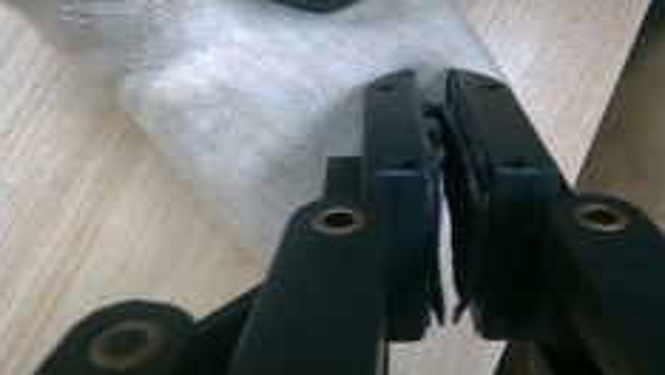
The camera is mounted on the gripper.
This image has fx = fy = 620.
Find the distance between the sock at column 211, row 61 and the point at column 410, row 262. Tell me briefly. It's about 0.039 m.
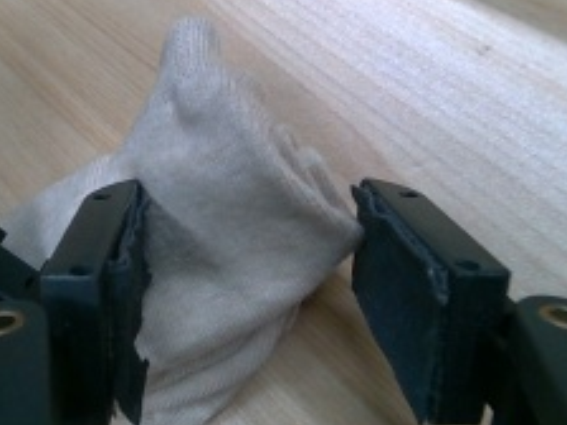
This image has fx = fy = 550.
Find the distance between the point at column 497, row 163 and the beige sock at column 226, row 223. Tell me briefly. It's about 0.066 m.
